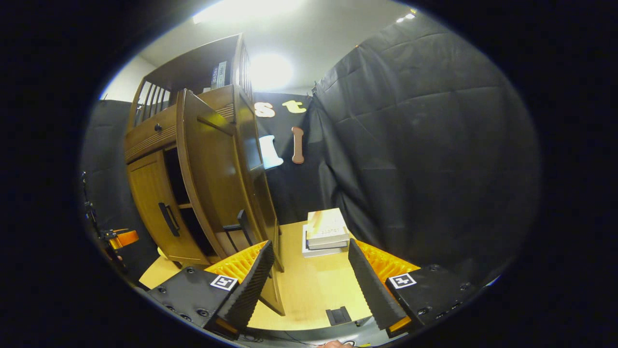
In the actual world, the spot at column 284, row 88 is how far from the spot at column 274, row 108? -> 60.9 centimeters
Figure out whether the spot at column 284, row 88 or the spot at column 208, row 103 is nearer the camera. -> the spot at column 208, row 103
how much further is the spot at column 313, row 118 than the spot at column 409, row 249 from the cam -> 65.0 centimeters
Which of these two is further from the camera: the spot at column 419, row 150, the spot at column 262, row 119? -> the spot at column 262, row 119
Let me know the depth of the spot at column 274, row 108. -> 118.1 centimeters
